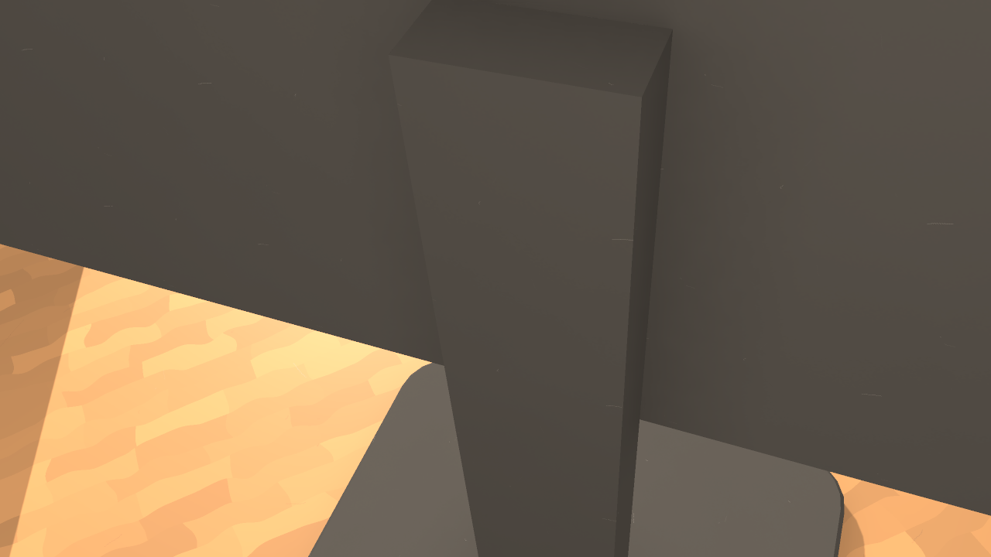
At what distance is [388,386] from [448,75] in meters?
0.31

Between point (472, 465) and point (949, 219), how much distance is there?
172mm

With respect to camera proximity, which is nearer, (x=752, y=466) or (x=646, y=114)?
(x=646, y=114)

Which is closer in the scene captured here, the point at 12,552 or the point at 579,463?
the point at 579,463

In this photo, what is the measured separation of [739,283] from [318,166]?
12.5cm

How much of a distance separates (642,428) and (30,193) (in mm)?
285

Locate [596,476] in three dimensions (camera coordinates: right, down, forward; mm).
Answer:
(32, 62, 286)

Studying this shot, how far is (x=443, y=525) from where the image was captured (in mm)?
414

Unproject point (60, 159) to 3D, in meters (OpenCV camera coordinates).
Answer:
(-0.153, -0.042, 0.319)

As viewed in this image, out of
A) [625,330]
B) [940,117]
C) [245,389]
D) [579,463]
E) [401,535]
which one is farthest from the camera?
[245,389]

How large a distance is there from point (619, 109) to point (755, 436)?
0.14 meters

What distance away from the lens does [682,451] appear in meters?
0.43

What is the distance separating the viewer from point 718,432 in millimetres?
290

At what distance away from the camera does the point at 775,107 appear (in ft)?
0.65

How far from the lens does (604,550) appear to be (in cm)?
32.0

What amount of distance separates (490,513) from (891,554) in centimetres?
19.2

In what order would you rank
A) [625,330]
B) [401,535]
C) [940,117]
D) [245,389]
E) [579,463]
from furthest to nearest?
[245,389] > [401,535] > [579,463] > [625,330] > [940,117]

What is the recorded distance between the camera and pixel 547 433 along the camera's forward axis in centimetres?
27.8

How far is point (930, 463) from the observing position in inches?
10.37

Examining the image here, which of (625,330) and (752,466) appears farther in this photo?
(752,466)

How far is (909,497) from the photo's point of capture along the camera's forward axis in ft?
1.37

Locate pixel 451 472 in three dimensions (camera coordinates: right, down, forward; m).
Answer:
(-0.021, 0.092, 0.432)

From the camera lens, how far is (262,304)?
1.110 ft
